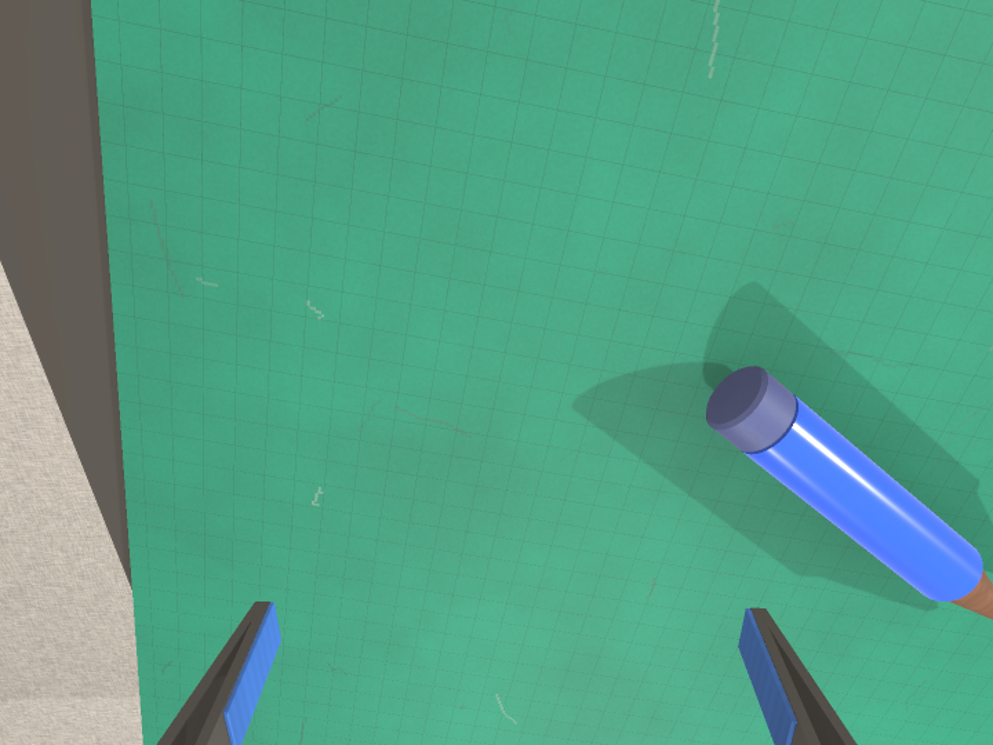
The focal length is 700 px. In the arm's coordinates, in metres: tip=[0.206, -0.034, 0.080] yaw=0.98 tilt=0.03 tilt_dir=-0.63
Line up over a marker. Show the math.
Marker: at (847, 489)
Spot straight below the gripper: (510, 402)
Error right in the picture ≈ 0.082 m
Error up in the picture ≈ -0.013 m
Picture right, in the arm's axes = (cos(yaw), sin(yaw)) = (cos(0.98), sin(0.98)) = (0.557, 0.830)
Picture up, in the arm's axes = (-sin(yaw), cos(yaw)) = (-0.830, 0.557)
Move = error right * picture right + error up * picture up = 0.082 * (0.557, 0.830) + (-0.013) * (-0.830, 0.557) = (0.056, 0.061) m
New position = tip + move = (0.206, -0.034) + (0.056, 0.061) = (0.262, 0.027) m
Distance to move = sqrt(0.056^2 + 0.061^2) = 0.083 m
Lined up to begin with (within 0.02 m)? 0.083 >= 0.02, so no
